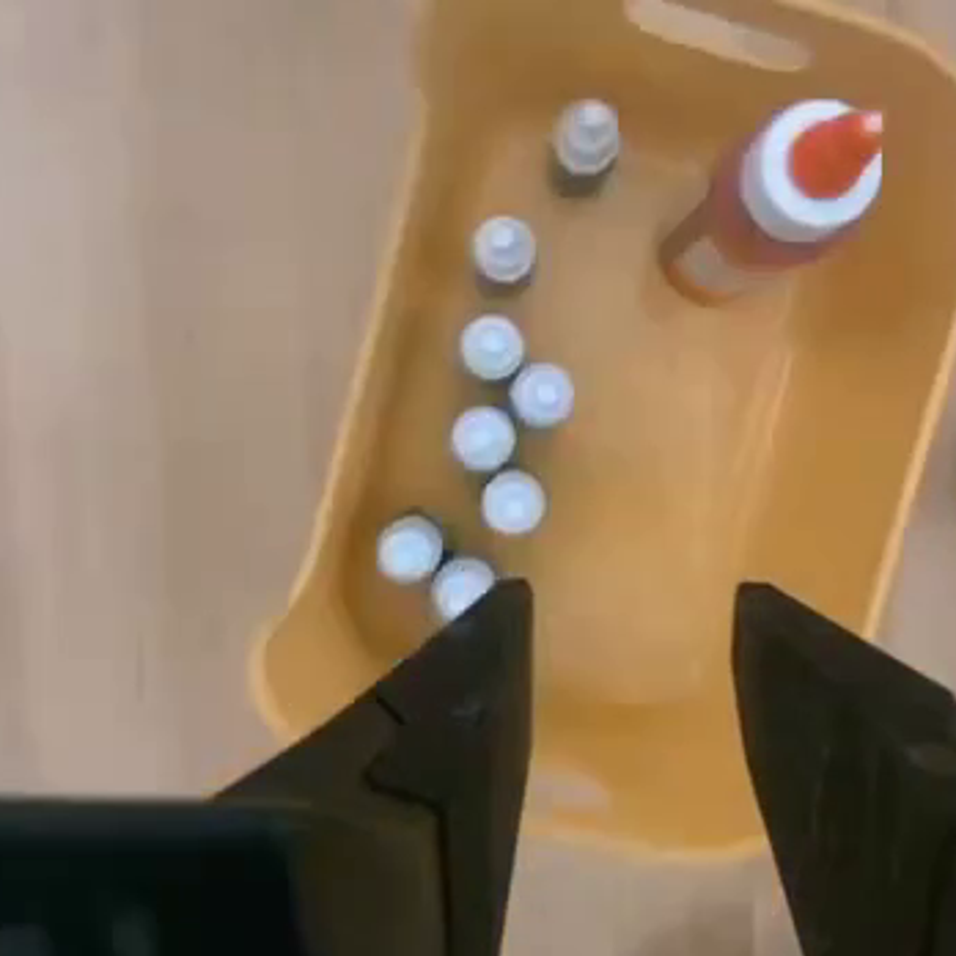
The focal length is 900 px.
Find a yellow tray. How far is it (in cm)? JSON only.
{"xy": [732, 462], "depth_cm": 29.0}
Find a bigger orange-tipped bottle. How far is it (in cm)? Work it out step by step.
Location: (792, 190)
Edge pixels: (737, 149), (819, 252)
Span in the image = sqrt((819 - 737)^2 + (252 - 149)^2) = 132 px
Physical span: about 2.9 cm
Distance from the camera = focal length * physical span / span in the image = 900 * 2.9 / 132 = 19.8 cm
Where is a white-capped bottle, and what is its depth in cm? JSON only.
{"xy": [493, 353], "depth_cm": 24.4}
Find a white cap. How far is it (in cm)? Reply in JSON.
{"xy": [512, 504], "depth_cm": 25.2}
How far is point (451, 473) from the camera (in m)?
0.284
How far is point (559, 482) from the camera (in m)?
0.287
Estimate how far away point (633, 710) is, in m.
0.291
